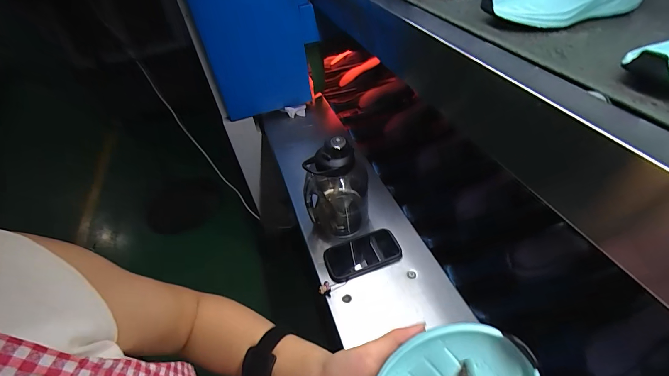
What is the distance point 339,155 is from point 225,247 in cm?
133.3

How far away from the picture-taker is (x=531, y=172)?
0.834 m

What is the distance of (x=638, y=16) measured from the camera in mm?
410

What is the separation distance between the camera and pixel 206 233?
175.3 centimetres

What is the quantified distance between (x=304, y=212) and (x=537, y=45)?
80.4cm

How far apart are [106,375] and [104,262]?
0.340 ft

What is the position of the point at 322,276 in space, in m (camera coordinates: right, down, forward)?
(-0.026, 0.190, 0.682)

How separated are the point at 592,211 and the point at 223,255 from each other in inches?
62.89

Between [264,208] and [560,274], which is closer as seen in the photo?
[560,274]

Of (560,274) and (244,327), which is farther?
(560,274)

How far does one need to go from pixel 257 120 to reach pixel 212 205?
81.7 centimetres

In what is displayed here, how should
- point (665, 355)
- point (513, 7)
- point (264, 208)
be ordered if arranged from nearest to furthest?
1. point (513, 7)
2. point (665, 355)
3. point (264, 208)

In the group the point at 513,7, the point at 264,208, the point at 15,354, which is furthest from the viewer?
the point at 264,208

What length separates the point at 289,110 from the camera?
111.4cm

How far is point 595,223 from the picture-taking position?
59.0 cm

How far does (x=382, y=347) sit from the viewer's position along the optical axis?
268mm

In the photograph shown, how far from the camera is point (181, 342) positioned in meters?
0.332

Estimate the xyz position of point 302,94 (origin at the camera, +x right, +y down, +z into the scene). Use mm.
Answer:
(-153, -451, 1533)

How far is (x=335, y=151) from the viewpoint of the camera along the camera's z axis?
0.602m

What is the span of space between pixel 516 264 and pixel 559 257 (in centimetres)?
9.3

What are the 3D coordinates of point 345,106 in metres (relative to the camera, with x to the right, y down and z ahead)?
(0.043, -0.316, 1.235)

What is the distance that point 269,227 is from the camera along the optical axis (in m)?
1.578

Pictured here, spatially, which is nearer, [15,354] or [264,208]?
[15,354]
